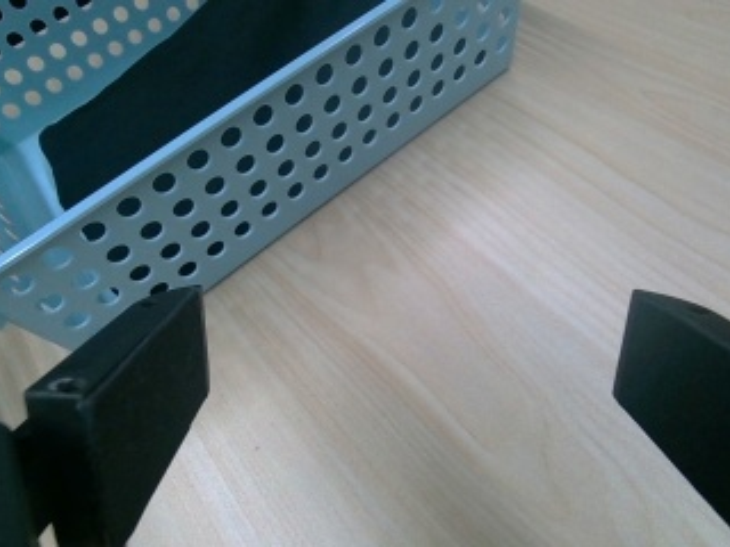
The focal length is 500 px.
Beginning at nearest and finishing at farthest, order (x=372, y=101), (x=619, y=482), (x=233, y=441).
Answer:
(x=619, y=482), (x=233, y=441), (x=372, y=101)

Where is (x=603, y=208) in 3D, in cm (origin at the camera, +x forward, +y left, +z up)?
(22.5, -10.8, 3.0)

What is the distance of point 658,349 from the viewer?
8.5cm

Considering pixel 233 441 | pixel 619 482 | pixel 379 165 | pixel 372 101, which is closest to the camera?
pixel 619 482

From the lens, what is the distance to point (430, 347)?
0.677ft

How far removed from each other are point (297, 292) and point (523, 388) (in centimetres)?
10.6

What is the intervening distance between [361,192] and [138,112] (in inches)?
5.48

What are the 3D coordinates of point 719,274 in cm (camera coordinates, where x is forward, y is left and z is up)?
(20.0, -14.4, 0.0)

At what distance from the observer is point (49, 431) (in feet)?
0.200

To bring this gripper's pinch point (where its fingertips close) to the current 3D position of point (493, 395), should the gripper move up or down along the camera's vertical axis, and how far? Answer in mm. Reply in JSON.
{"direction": "down", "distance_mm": 41}

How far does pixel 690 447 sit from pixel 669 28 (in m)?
0.285

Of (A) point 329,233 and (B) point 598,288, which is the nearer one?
(B) point 598,288

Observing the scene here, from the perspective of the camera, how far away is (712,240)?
0.682 ft

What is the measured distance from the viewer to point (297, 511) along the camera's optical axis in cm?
18.3

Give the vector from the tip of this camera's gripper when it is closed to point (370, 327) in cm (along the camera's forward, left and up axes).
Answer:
(10.3, 0.6, -1.7)

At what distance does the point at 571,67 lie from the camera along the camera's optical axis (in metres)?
0.275

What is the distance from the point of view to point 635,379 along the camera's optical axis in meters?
0.090

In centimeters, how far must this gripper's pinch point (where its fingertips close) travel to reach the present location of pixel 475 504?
10.1

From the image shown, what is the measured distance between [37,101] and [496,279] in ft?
0.995

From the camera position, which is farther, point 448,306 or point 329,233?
point 329,233

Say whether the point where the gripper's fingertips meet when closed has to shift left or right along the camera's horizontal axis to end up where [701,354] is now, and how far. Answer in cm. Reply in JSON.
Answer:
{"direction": "right", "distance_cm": 4.3}

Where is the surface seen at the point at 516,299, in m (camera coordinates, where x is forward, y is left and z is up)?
(0.210, -0.064, -0.011)

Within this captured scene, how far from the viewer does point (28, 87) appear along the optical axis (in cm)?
30.4

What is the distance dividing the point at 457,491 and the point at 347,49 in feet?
0.563

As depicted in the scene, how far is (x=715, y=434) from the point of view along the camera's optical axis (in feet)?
0.239

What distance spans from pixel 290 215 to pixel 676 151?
18.6 cm

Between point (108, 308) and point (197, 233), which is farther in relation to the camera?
point (197, 233)
